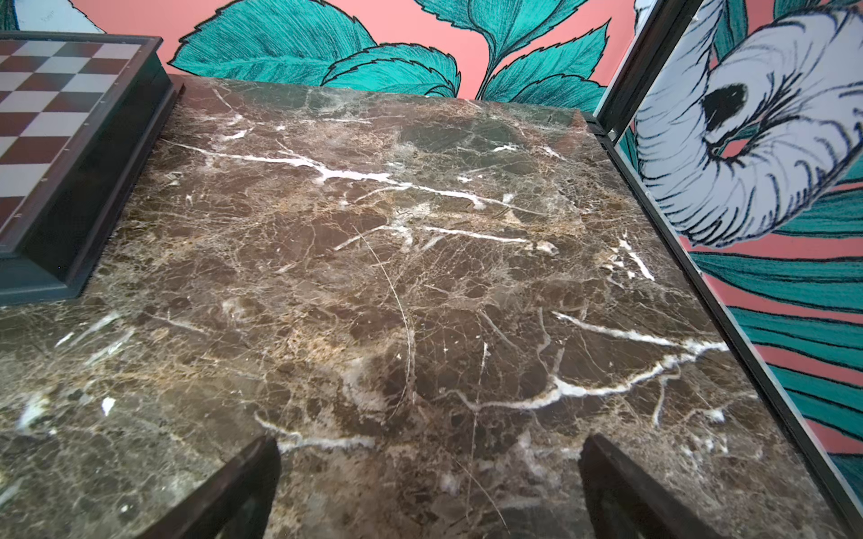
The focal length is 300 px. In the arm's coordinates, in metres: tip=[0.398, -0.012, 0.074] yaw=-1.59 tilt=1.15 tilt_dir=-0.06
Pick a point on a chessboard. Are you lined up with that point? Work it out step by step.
Chessboard: pixel (88, 90)
Spot straight below the gripper: (415, 479)
Gap right in the image ~ -0.251 m
Gap up in the image ~ 0.214 m
Image right, in the arm's axes = (cos(yaw), sin(yaw)) = (cos(-1.59), sin(-1.59)) = (-0.019, -1.000)
Image up, in the arm's axes = (-sin(yaw), cos(yaw)) = (1.000, -0.019)
Move = gap right * image right + gap up * image up = -0.251 * (-0.019, -1.000) + 0.214 * (1.000, -0.019) = (0.219, 0.247) m
Goal = tip + move = (0.398, -0.012) + (0.219, 0.247) = (0.617, 0.235) m
Distance to move = sqrt(0.219**2 + 0.247**2) = 0.330 m
Lined up (within 0.02 m)? 0.330 >= 0.02, so no
